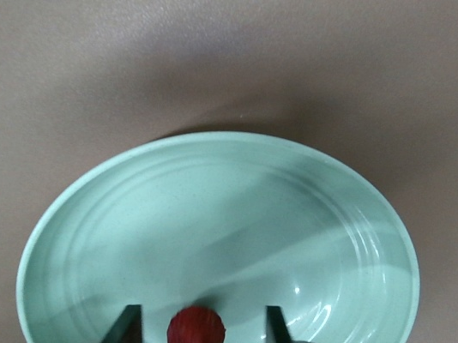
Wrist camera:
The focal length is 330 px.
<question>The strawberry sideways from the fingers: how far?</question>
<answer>0.004 m to the left</answer>
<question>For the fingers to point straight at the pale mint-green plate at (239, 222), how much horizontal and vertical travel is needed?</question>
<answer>0.018 m to the right and 0.048 m up</answer>
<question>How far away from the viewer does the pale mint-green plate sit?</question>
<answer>About 0.168 m</answer>
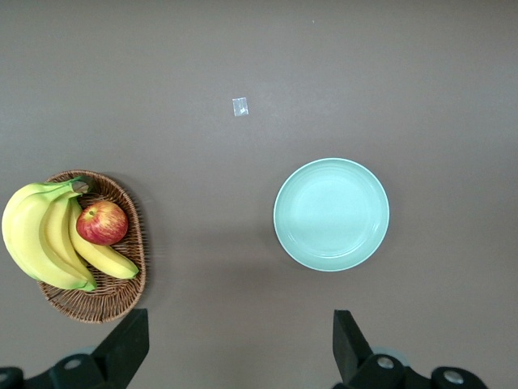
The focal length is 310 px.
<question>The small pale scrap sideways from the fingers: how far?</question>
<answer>0.028 m to the left</answer>
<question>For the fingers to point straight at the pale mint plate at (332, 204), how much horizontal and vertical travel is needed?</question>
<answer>0.134 m to the right and 0.016 m up</answer>
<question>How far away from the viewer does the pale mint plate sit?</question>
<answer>About 0.554 m</answer>
